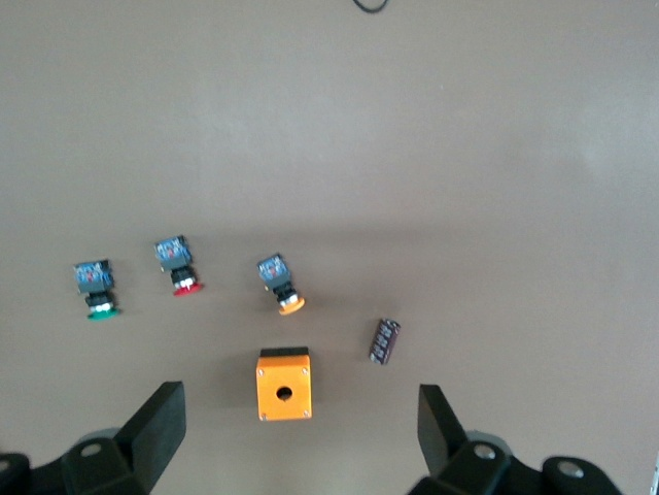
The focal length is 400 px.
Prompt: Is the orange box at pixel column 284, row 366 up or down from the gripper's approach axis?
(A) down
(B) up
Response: A

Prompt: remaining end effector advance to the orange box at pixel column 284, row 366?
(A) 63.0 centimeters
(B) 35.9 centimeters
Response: B

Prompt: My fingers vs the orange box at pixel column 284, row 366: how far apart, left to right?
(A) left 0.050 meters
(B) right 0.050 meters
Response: A

